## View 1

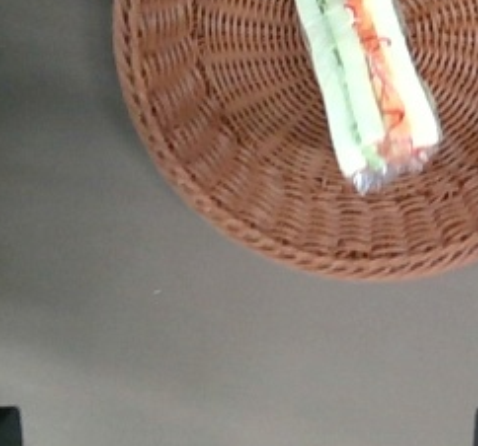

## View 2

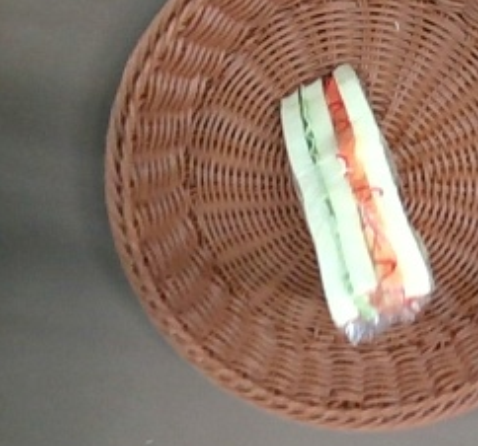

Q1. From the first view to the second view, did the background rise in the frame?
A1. No

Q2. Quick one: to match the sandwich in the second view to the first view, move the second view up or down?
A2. Up

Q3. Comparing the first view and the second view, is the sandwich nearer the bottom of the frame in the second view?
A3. Yes

